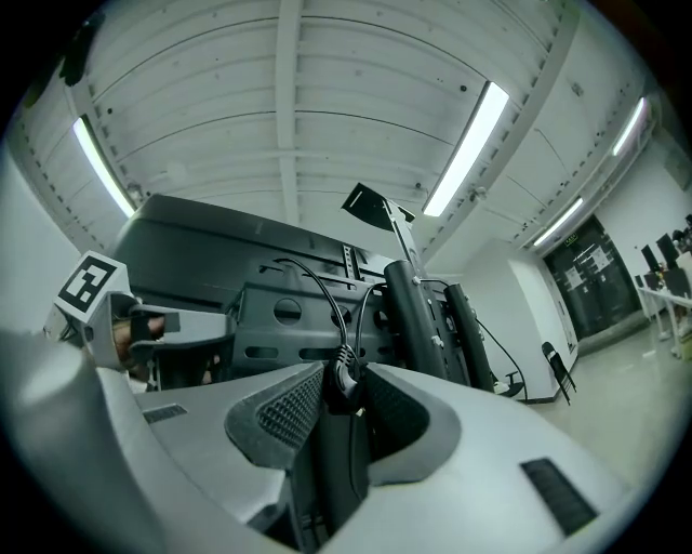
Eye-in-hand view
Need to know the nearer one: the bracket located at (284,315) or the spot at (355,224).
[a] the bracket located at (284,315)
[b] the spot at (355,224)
a
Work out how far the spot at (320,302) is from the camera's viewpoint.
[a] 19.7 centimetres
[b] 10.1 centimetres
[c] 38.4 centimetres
a
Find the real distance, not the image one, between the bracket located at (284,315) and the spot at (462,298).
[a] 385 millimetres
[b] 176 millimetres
a
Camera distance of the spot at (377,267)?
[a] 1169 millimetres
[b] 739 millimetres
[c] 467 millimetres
c
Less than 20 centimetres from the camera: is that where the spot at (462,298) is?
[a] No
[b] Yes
a
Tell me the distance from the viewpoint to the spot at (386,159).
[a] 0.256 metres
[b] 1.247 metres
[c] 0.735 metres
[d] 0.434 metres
b
